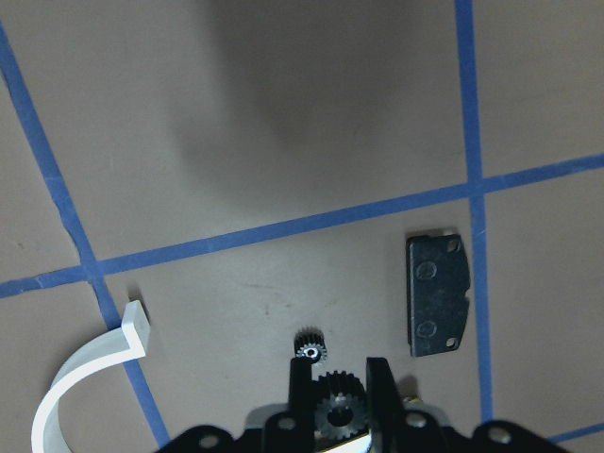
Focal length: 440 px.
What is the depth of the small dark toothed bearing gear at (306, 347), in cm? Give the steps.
True size ≈ 2.1 cm
Opposite edges: (294, 347), (326, 347)
Apparent size = 326 - 294 = 32 px
Depth = focal length × true size / apparent size = 440 × 2.1 / 32 = 28.9 cm
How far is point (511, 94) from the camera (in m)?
0.26
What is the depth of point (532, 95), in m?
0.26
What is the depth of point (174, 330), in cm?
28.4
